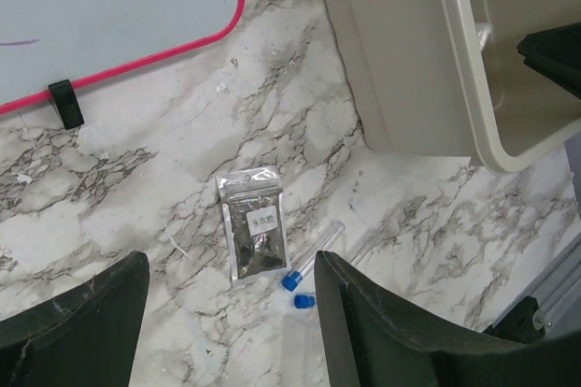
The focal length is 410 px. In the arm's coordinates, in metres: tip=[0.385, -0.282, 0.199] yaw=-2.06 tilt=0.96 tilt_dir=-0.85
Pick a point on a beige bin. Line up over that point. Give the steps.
Beige bin: at (454, 101)
Where the gripper would land: (133, 234)
Offset right in the picture ≈ 0.197 m
Offset up in the picture ≈ 0.096 m
Picture right, in the arm's axes = (cos(yaw), sin(yaw)) = (cos(-2.06), sin(-2.06)) = (-0.470, -0.883)
Picture up, in the arm's axes = (-sin(yaw), cos(yaw)) = (0.883, -0.470)
Move = offset right × picture right + offset up × picture up = 0.197 × (-0.470, -0.883) + 0.096 × (0.883, -0.470) = (-0.008, -0.219) m
Goal = tip + move = (0.385, -0.282) + (-0.008, -0.219) = (0.377, -0.501) m
Length of the move = √((-0.008)² + (-0.219)²) = 0.219 m
Lined up to begin with (within 0.02 m)? 0.219 ≥ 0.02, so no
